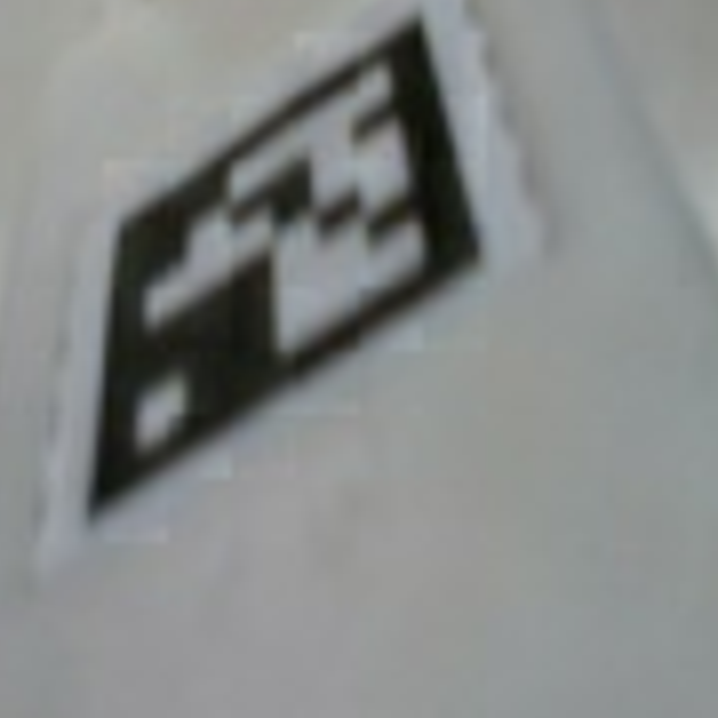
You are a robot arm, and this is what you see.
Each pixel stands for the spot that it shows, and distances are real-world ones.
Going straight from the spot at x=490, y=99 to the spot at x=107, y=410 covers two centimetres.
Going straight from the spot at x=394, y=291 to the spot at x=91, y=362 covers two centimetres.
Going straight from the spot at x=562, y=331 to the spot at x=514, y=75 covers two centimetres.
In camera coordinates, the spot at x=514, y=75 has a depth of seven centimetres.
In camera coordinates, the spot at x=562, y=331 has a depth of five centimetres.
